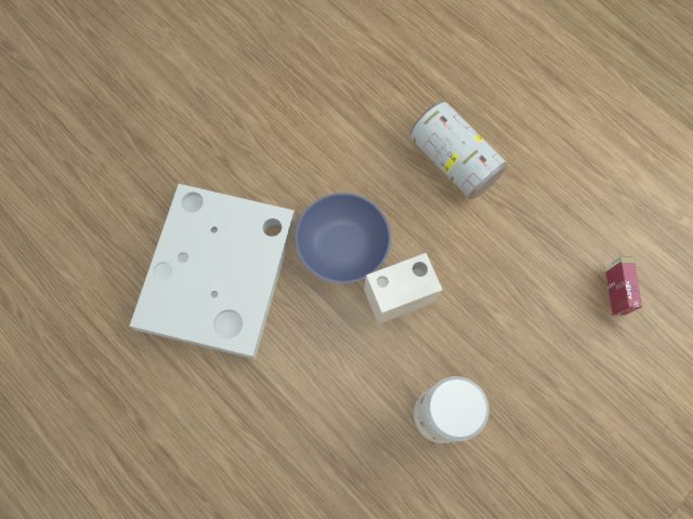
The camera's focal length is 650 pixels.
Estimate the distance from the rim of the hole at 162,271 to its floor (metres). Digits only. 0.004
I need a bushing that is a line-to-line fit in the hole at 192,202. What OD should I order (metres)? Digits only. 0.028
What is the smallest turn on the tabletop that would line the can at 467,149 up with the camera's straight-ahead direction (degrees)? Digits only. 43
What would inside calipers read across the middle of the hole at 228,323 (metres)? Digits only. 0.036
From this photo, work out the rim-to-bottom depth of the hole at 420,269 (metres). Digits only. 0.030
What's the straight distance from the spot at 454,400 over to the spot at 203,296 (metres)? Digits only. 0.331
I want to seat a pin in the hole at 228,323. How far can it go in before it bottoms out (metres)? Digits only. 0.008
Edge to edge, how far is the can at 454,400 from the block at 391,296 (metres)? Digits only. 0.098
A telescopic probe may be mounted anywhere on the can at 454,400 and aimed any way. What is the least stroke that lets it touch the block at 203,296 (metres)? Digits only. 0.204
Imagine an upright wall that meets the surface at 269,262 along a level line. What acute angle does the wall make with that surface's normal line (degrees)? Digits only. 0
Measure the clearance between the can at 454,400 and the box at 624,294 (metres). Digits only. 0.224
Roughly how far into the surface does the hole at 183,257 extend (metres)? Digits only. 0.006
